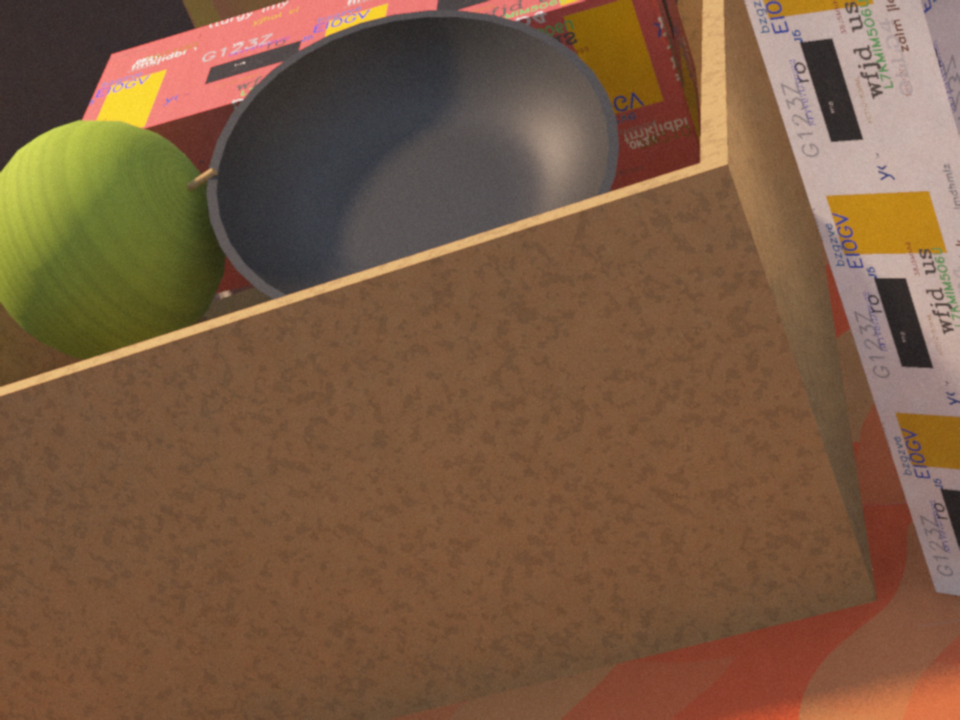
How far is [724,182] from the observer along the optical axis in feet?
1.229

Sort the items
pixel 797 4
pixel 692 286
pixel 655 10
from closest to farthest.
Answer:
1. pixel 797 4
2. pixel 692 286
3. pixel 655 10

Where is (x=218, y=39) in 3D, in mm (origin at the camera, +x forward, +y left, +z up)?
(603, 93, 114)

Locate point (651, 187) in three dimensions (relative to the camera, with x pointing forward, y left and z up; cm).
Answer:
(37.8, -3.8, 3.9)

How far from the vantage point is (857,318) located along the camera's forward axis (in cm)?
37.9

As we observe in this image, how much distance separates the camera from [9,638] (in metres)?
0.456

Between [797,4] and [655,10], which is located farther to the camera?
[655,10]

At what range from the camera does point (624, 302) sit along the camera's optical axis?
0.390 metres

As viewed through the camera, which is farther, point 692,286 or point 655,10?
point 655,10

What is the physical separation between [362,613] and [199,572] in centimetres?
4.4

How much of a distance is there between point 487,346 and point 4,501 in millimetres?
135

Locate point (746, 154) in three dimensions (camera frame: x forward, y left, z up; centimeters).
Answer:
(42.5, -6.7, 5.2)

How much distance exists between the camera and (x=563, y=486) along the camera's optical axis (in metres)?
0.414

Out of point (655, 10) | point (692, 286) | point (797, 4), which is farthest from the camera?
point (655, 10)

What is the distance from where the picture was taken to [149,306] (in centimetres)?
49.8

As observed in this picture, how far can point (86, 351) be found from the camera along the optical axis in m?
0.508

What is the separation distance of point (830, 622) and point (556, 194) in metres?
0.158

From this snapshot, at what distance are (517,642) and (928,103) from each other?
0.583ft

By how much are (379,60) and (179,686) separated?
206mm

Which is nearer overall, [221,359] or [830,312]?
[221,359]

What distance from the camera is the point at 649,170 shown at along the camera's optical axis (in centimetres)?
56.8

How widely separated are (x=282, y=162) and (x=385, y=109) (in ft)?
0.126

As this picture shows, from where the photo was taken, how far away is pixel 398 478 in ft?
1.373
